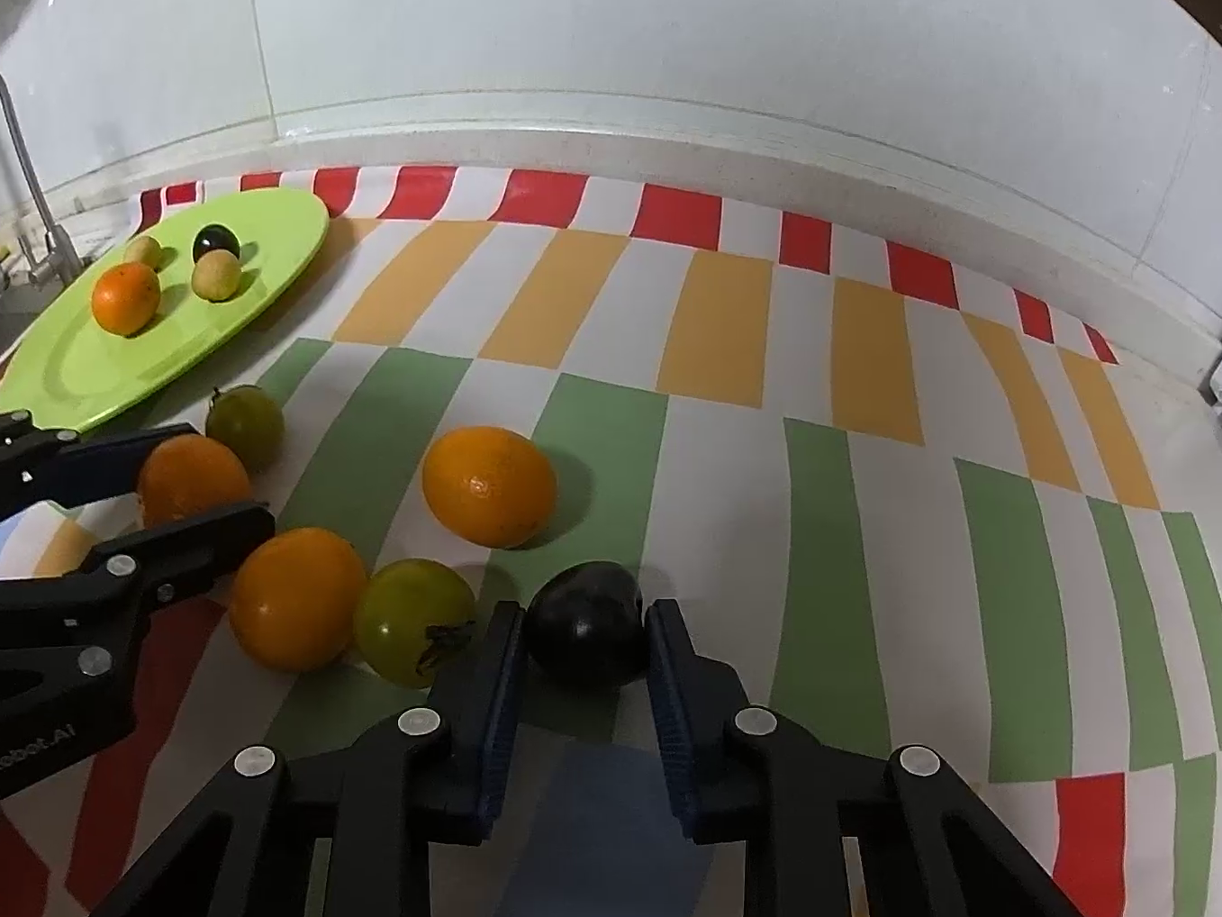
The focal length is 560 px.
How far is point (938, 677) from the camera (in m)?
0.120
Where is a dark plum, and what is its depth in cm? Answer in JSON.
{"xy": [588, 634], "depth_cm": 10.6}
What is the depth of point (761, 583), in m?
0.141
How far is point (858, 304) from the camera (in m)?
0.227
